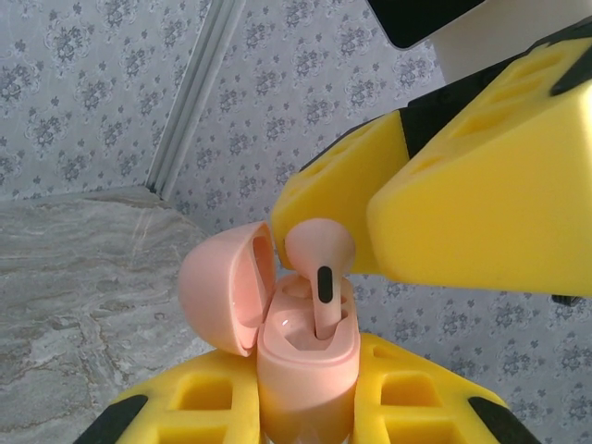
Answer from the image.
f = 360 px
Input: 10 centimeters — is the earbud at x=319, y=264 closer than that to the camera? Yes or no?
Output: yes
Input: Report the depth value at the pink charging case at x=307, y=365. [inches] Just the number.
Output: 2.4
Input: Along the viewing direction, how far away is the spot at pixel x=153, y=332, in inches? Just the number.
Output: 17.1
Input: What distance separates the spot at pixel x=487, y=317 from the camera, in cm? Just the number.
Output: 59.5
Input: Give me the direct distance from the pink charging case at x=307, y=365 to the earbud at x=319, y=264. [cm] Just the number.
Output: 2.0
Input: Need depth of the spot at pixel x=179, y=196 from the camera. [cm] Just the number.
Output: 81.4
